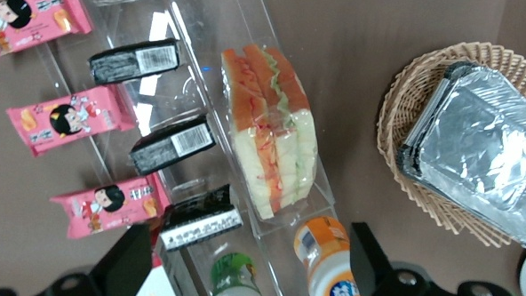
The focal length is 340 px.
<question>Would you say the sandwich at pixel x=271, y=130 is less than 30 mm from the gripper's fingertips?</question>
<answer>no</answer>
